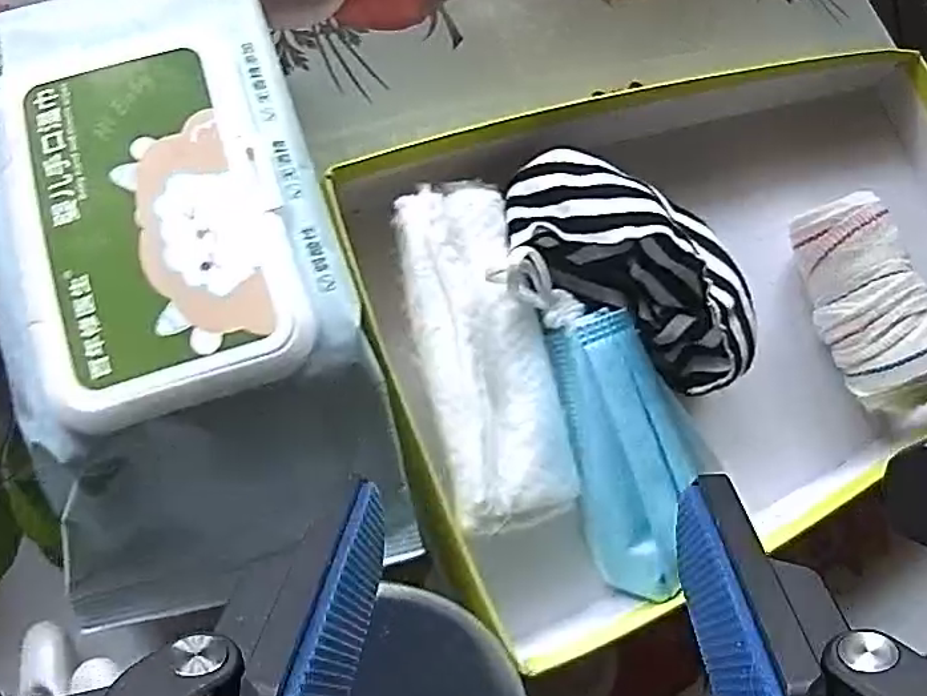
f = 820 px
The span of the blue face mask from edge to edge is 3.7 centimetres.
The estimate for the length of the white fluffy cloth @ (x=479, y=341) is 10.1 centimetres.
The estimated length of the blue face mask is 8.7 centimetres.
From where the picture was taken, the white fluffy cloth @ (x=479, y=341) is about 23.0 centimetres away.
